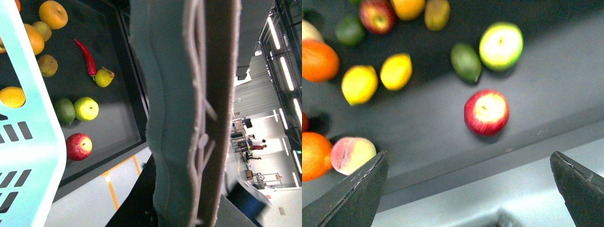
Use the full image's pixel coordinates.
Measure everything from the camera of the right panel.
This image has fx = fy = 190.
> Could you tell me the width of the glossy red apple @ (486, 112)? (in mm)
~79 millimetres
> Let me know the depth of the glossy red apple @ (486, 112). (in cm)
~31.5 centimetres
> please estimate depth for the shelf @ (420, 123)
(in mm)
~393 millimetres
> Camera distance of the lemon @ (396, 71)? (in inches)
~15.5 inches
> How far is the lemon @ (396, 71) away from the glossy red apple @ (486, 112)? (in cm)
~21.2 centimetres
